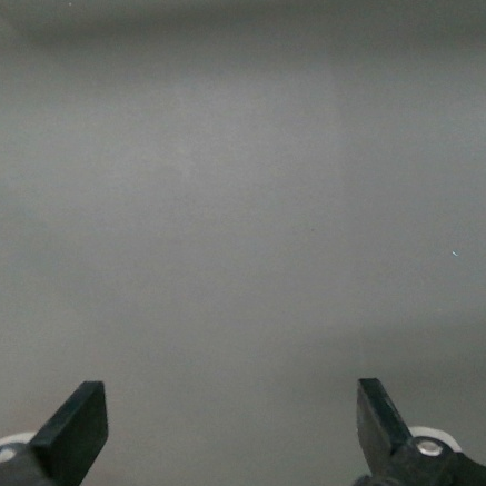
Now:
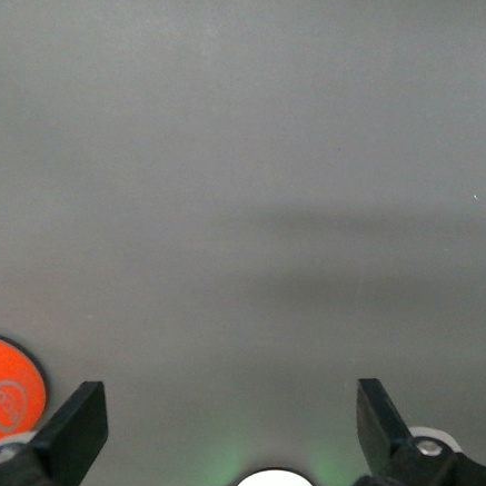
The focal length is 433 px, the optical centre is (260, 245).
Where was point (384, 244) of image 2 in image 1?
[376, 315]
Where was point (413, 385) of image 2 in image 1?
hidden
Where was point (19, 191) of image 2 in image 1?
[34, 311]
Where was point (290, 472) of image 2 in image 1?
out of view
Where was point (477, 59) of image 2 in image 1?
[420, 134]
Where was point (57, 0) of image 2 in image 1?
[60, 149]
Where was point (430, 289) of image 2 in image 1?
[435, 356]
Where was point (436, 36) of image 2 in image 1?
[378, 122]
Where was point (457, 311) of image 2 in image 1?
[470, 376]
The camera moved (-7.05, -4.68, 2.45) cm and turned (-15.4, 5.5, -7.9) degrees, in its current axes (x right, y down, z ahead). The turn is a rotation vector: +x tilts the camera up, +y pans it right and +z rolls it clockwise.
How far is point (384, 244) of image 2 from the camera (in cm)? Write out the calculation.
In image 1: (376, 315)
Lens distortion: small
Corrected for the turn = (376, 315) rotated by (15.4, -5.5, 7.9) degrees = (329, 210)
Shift in x = 329 - 384 = -55 px
Pixels from centre = 329 - 260 = 69 px
Depth = (focal length · move right - pixels from centre · move ahead) / shift = (433 · (-7.05) - 69 · 2.45) / (-55) = (-3052.65 - 169.05) / (-55) = -3221.7 / (-55) = 58.6 cm
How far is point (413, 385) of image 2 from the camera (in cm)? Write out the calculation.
In image 1: hidden, so can't triangulate
Depth ≈ 65.2 cm
